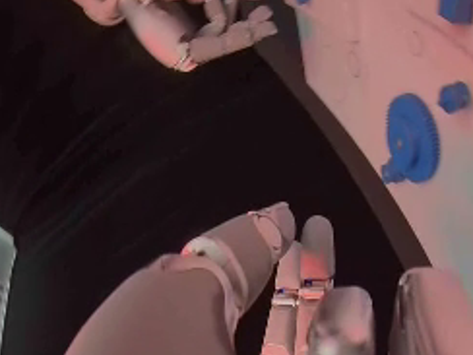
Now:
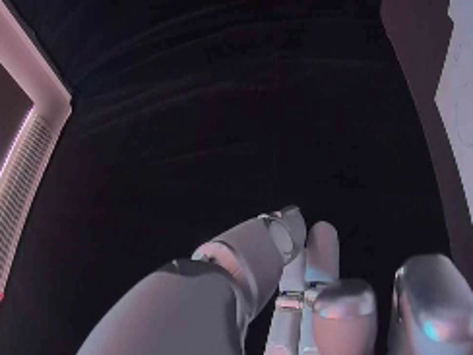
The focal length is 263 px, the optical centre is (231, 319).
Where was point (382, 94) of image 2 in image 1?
[280, 106]
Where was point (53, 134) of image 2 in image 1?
[4, 282]
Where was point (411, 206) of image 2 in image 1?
[335, 189]
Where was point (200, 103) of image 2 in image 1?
[126, 197]
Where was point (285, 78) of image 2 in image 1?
[193, 138]
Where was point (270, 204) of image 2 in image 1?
hidden
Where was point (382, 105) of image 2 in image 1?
[283, 116]
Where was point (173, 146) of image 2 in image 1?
[112, 246]
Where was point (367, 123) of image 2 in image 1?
[274, 139]
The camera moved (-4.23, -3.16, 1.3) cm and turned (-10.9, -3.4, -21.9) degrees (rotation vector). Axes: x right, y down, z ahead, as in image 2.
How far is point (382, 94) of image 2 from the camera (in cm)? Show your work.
In image 1: (280, 106)
Lens distortion: too large to triangulate
Depth by eye: about 70.5 cm
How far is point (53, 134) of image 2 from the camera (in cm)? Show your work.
In image 1: (4, 282)
Lens distortion: too large to triangulate
Depth by eye: about 138.3 cm
